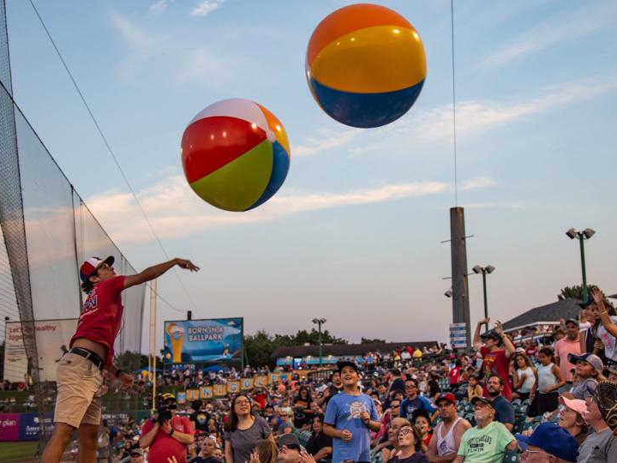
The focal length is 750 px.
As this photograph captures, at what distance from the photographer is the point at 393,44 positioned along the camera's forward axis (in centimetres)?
597

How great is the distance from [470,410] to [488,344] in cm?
149

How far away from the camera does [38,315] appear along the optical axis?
7.34 meters

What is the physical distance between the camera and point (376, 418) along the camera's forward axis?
278 inches

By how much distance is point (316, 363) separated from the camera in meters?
64.5

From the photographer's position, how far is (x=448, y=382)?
1875 centimetres

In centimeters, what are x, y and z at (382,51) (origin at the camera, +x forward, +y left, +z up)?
(594, -58, 142)

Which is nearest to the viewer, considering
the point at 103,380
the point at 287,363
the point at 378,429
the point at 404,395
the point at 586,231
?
the point at 103,380

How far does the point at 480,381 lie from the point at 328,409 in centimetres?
595

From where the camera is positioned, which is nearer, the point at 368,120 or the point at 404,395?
the point at 368,120

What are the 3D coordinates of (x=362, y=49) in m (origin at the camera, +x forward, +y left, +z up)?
(5.91, -0.43, 1.43)

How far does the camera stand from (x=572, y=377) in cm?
968

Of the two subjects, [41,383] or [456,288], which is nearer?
[41,383]

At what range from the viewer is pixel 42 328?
7.55 meters

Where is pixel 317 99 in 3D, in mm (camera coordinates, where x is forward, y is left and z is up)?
(6361, -76, 1109)

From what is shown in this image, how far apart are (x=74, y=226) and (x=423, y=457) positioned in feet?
17.1

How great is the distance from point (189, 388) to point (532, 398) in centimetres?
2713

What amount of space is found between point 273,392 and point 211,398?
8942 mm

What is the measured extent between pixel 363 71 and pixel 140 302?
1087 cm

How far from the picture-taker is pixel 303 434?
1157cm

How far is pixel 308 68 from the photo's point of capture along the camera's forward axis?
641 centimetres

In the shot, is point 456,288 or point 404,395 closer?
point 404,395

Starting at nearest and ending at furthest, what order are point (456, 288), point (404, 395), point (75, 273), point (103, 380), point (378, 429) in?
point (103, 380), point (378, 429), point (75, 273), point (404, 395), point (456, 288)
